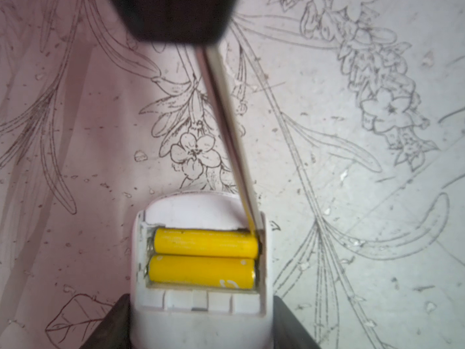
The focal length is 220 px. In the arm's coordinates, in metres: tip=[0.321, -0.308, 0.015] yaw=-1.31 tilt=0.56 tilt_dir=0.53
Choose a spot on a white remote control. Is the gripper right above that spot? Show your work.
White remote control: pixel (200, 335)
Going straight down, the gripper lands at: (198, 311)
Offset right in the picture ≈ 0.004 m
Offset up in the picture ≈ 0.000 m
Picture right, in the arm's axes = (cos(yaw), sin(yaw)) = (cos(-1.31), sin(-1.31)) = (0.258, -0.966)
Picture up, in the arm's axes = (-sin(yaw), cos(yaw)) = (0.966, 0.258)
Move = offset right * picture right + offset up * picture up = 0.004 * (0.258, -0.966) + 0.000 * (0.966, 0.258) = (0.001, -0.004) m
Goal = tip + move = (0.321, -0.308) + (0.001, -0.004) = (0.322, -0.312) m
Distance to move = sqrt(0.001^2 + (-0.004)^2) = 0.004 m
Lined up (within 0.02 m)? 0.004 < 0.02, so yes
